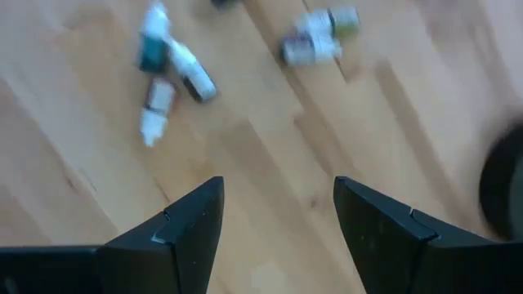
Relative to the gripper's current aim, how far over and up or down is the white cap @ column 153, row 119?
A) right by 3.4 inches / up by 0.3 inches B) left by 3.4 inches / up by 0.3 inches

B

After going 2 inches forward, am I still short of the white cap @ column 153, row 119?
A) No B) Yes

B

